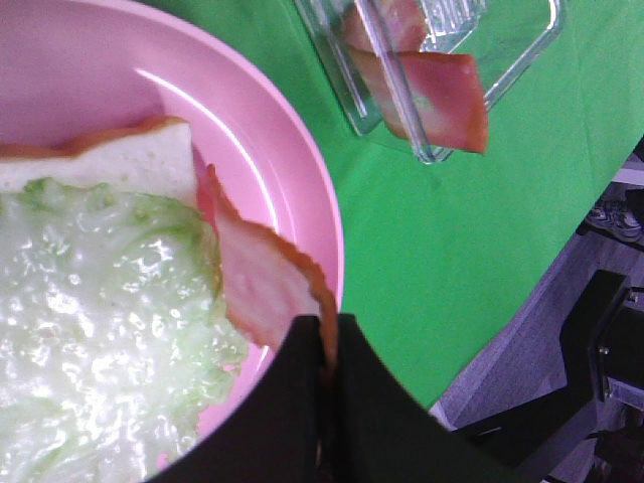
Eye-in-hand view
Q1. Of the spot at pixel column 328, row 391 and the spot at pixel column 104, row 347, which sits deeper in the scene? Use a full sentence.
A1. Of the two, the spot at pixel column 328, row 391 and the spot at pixel column 104, row 347, the farther is the spot at pixel column 104, row 347.

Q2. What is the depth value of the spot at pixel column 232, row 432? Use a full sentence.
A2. The range from the camera to the spot at pixel column 232, row 432 is 71 mm.

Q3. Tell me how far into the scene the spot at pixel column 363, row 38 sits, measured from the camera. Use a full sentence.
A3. Relative to the camera, the spot at pixel column 363, row 38 sits at a depth of 202 mm.

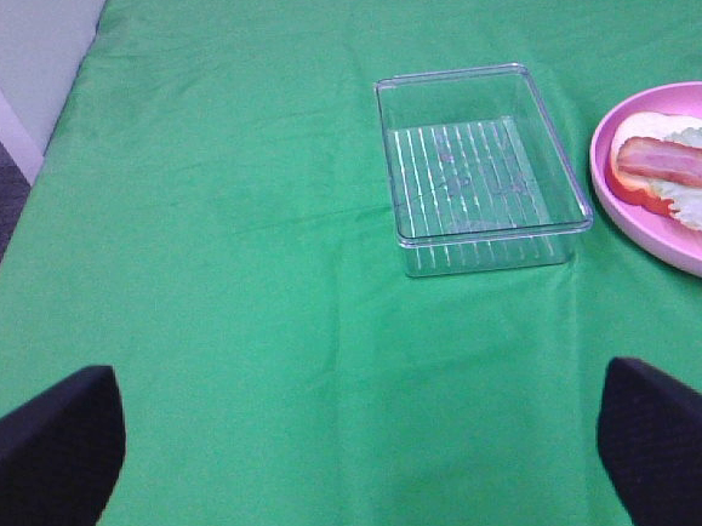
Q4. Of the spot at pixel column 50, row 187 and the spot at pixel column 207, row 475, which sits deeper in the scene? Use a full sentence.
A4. Of the two, the spot at pixel column 50, row 187 and the spot at pixel column 207, row 475, the farther is the spot at pixel column 50, row 187.

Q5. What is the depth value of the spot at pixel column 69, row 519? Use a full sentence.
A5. The range from the camera to the spot at pixel column 69, row 519 is 102 mm.

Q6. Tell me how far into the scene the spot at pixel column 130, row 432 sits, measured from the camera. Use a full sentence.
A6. Relative to the camera, the spot at pixel column 130, row 432 sits at a depth of 386 mm.

